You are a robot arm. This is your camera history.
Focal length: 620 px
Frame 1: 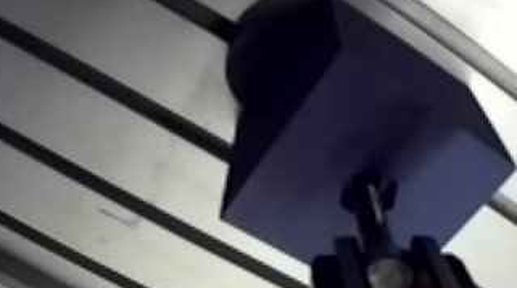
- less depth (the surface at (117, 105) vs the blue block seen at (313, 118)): blue block seen at (313, 118)
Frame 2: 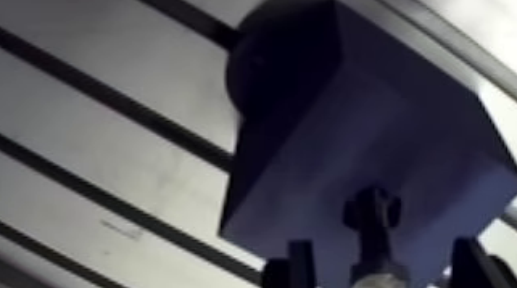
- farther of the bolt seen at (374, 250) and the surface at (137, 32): surface at (137, 32)
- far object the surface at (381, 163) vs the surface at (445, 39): surface at (445, 39)
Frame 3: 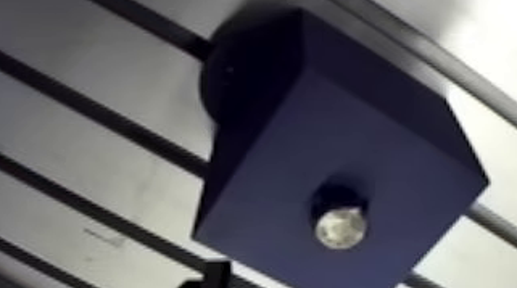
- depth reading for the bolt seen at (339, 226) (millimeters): 196
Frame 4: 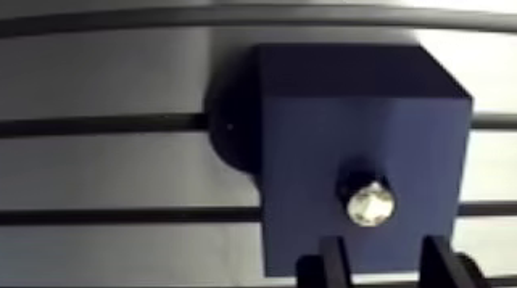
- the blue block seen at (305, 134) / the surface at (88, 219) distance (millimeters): 149
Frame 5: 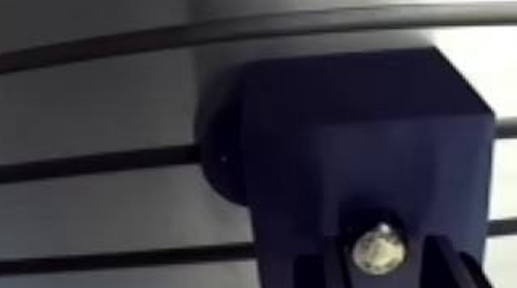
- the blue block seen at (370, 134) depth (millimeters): 170
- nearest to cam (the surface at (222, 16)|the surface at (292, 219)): surface at (292, 219)
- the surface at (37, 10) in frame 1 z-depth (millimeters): 253
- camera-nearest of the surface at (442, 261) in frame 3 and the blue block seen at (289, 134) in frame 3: blue block seen at (289, 134) in frame 3
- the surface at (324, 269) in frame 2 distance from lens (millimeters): 206
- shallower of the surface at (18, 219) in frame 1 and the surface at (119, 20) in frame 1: surface at (119, 20) in frame 1
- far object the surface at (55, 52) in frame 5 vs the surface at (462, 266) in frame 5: surface at (55, 52) in frame 5
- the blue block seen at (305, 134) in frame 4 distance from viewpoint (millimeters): 211
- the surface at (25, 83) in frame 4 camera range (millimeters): 273
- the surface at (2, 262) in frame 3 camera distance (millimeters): 316
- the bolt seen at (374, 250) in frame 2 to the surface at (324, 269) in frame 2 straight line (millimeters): 36
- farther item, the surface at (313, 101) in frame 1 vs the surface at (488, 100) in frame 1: surface at (488, 100) in frame 1
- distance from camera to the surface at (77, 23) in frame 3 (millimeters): 251
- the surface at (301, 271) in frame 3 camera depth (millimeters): 214
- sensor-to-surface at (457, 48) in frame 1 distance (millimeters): 257
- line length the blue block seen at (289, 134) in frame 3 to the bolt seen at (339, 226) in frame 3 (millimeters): 34
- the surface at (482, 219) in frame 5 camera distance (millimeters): 178
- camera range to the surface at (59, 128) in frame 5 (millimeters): 249
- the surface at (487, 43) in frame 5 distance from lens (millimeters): 230
